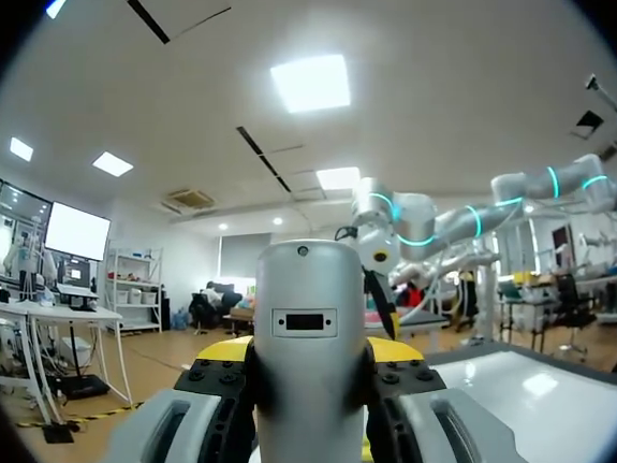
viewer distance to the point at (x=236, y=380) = 6.6 centimetres
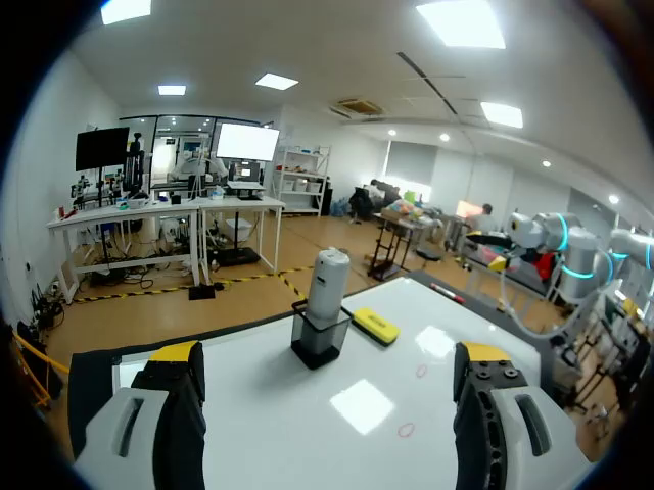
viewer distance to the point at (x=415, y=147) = 489.4 centimetres
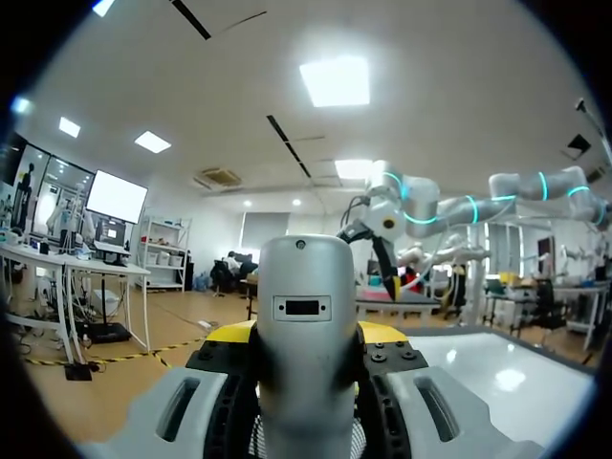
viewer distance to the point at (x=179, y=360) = 122.7 centimetres
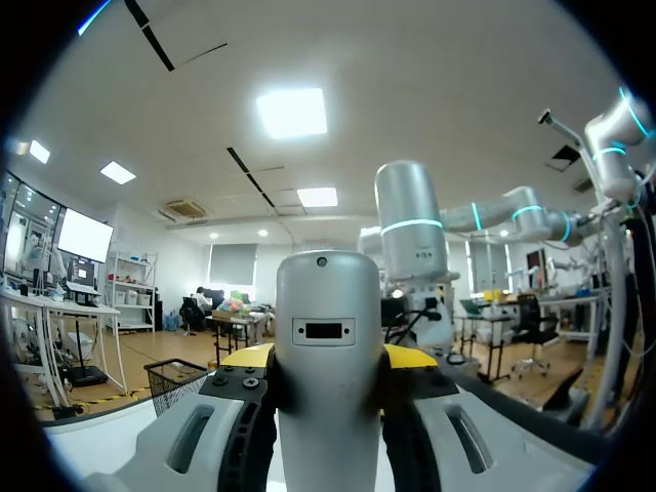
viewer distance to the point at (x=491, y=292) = 375.7 centimetres
